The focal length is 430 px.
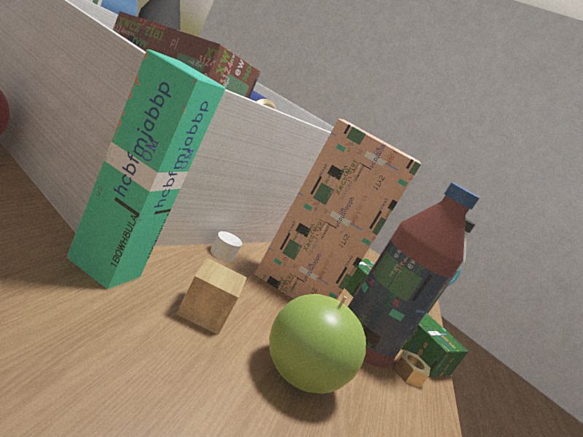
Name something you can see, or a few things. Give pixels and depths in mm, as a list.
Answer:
- cylinder [226, 247]: 472 mm
- block [211, 296]: 346 mm
- nut [409, 370]: 433 mm
- box [143, 168]: 311 mm

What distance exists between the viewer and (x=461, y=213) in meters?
0.406

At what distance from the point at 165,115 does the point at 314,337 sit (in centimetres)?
19.1

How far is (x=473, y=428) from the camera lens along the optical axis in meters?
2.311

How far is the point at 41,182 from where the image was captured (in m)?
0.420

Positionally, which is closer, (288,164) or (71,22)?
(71,22)

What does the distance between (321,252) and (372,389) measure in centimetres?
14.4

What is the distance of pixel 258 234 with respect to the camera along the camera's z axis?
22.20 inches

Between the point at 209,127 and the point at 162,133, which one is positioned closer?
the point at 162,133

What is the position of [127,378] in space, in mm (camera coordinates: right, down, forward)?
(-103, 101, 271)

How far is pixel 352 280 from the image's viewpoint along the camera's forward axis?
57.1 centimetres

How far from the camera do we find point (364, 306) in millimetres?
431

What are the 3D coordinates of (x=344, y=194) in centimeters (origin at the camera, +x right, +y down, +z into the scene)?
(5.4, -2.4, 44.3)

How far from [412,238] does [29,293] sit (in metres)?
0.315

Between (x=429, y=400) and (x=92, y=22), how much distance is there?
475 mm

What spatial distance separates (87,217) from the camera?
0.335 meters

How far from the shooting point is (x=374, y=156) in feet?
1.405

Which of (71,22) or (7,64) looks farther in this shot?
(7,64)
